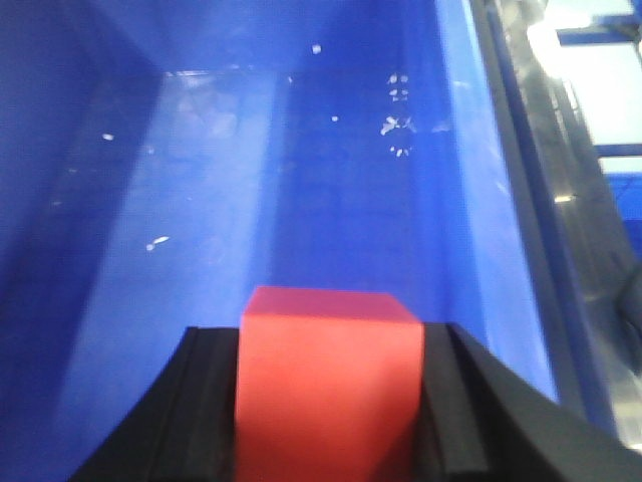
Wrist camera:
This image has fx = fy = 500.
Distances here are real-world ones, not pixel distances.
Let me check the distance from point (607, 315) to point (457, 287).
155 millimeters
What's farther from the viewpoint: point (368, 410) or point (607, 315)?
point (607, 315)
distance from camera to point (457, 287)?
230 millimeters
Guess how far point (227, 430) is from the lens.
86 millimeters
